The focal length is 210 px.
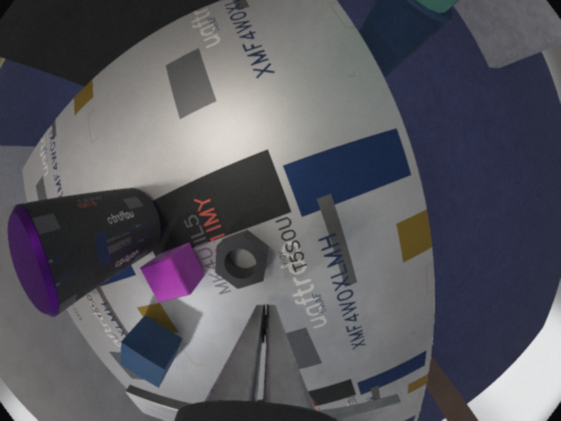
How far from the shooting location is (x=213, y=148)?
159 mm

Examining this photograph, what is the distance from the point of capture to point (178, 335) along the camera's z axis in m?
0.189

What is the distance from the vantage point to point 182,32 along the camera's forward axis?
0.457ft

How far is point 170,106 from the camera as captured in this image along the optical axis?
0.501 ft

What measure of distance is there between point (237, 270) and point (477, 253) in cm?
161.5

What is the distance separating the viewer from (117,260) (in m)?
0.109

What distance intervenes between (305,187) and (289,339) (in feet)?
0.499

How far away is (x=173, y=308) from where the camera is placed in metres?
0.183

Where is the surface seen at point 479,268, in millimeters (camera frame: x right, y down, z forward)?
(1420, 417, 991)

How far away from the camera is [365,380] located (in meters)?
0.202

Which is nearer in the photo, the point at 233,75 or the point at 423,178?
the point at 233,75

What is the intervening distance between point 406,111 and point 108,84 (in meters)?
1.139

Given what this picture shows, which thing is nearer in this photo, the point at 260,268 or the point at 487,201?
the point at 260,268

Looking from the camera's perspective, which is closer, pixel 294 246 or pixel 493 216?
pixel 294 246

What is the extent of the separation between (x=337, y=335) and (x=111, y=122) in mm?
320

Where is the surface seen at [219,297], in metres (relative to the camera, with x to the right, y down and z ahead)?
(-0.057, 0.081, 0.179)

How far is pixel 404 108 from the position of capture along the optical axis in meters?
0.847
